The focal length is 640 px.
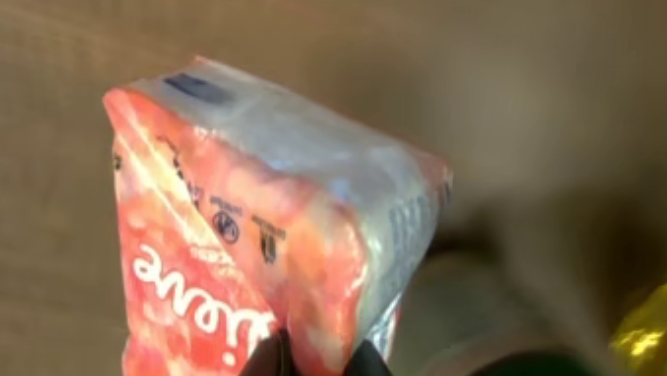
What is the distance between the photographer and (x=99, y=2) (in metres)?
0.178

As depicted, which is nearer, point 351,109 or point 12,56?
point 12,56

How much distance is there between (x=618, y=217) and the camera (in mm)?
262

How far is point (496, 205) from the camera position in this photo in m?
0.244

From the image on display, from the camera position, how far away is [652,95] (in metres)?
0.241

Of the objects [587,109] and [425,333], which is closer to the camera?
[425,333]

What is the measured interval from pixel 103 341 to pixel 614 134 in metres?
0.203

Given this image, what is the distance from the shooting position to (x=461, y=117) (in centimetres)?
22.4

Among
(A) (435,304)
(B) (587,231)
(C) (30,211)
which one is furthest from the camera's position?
(B) (587,231)

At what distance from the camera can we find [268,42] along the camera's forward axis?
0.196 m

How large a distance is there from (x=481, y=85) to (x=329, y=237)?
0.513 ft

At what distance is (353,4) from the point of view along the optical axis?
197mm

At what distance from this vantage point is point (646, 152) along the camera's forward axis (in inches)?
9.90

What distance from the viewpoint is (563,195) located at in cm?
25.0

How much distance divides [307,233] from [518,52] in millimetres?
162

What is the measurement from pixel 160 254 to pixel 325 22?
118 millimetres

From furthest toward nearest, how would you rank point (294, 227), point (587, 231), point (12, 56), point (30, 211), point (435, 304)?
point (587, 231) → point (435, 304) → point (30, 211) → point (12, 56) → point (294, 227)

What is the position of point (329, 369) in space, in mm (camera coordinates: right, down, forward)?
(-1, 23, 84)

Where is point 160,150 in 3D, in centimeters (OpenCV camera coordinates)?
(-2.5, -0.6, 9.2)

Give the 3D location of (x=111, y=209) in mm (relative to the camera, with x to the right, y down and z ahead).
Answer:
(-72, 7, 206)

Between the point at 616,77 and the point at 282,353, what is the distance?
0.193 m

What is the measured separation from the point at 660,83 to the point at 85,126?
20.5 centimetres

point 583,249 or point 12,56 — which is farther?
point 583,249
